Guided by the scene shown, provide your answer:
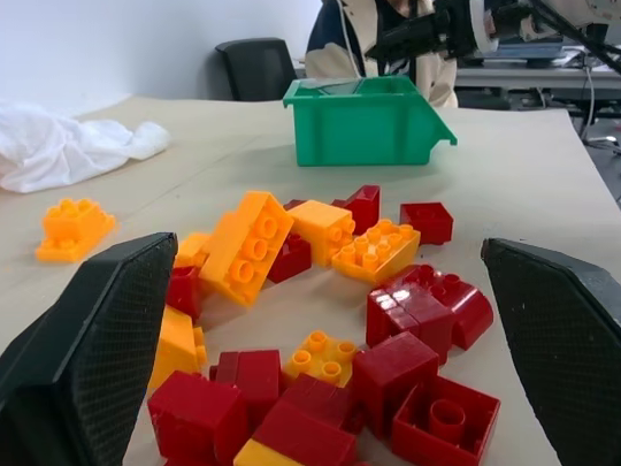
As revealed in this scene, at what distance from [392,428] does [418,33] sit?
37.8 cm

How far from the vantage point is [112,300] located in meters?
0.068

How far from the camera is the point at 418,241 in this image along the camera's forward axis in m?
0.312

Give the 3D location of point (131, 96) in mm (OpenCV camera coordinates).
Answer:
(-339, -260, 843)

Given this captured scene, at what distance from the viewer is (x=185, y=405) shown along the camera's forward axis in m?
0.159

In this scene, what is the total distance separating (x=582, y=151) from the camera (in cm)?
53.3

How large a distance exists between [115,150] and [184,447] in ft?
1.395

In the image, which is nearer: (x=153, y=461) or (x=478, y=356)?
(x=153, y=461)

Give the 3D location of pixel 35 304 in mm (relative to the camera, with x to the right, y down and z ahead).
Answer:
(-171, 44, 276)

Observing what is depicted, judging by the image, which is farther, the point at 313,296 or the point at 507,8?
the point at 507,8

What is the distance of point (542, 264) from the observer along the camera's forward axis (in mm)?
82

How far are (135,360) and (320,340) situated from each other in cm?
15.7

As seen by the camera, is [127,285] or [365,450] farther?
[365,450]

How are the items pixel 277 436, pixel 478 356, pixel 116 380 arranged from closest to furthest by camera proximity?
pixel 116 380, pixel 277 436, pixel 478 356

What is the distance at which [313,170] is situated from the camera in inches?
19.50

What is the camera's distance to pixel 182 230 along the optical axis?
0.360m

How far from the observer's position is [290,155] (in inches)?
21.48

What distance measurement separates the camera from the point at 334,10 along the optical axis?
97.3cm

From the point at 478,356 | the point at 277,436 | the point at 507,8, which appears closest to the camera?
the point at 277,436

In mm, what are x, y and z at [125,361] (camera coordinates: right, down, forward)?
(-30, 21, 72)

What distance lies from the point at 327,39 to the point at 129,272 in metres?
1.021

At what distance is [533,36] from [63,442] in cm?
43.5

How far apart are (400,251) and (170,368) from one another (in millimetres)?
159
